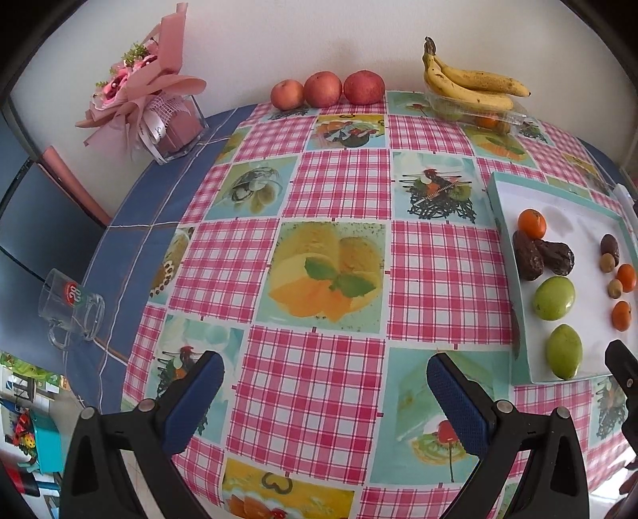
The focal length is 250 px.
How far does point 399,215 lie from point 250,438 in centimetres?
26.2

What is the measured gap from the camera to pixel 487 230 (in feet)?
0.72

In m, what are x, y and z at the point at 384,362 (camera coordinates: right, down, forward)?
(0.050, 0.065, 0.186)

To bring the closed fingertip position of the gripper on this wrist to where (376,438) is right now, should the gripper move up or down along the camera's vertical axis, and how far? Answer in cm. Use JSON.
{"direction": "down", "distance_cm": 8.7}

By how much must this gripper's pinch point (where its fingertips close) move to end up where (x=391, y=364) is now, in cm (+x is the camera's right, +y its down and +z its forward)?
(5.6, 3.2, 5.4)

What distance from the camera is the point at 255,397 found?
191 millimetres

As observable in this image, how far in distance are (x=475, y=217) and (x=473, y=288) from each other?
0.288 feet

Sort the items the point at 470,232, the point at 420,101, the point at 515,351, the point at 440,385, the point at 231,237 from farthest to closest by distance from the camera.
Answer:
the point at 420,101 > the point at 231,237 > the point at 470,232 > the point at 515,351 > the point at 440,385

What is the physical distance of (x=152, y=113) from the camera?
0.28m

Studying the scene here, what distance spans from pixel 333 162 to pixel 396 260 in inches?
6.60

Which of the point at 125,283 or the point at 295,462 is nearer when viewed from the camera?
the point at 295,462

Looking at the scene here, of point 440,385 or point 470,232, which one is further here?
point 470,232

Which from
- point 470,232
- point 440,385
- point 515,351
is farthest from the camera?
point 470,232

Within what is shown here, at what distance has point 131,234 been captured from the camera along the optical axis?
34.2 cm

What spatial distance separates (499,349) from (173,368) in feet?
1.05

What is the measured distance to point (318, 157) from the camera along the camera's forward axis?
31.1 cm

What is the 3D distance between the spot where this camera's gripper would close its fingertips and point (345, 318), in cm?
8.1

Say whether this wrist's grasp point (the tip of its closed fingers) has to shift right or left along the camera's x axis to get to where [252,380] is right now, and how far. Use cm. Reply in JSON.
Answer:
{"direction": "left", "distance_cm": 6.2}

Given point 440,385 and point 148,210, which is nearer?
point 440,385

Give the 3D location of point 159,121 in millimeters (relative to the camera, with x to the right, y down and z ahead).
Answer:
(-296, -288, 297)

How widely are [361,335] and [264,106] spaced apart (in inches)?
21.30

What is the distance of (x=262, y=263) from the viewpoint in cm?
25.1

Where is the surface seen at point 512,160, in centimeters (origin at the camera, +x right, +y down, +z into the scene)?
(27.9, -17.8, 24.8)

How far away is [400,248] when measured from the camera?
229 millimetres

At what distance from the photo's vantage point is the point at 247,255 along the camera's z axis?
260mm

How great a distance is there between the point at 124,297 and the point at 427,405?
405 millimetres

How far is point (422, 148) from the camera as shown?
28.1 cm
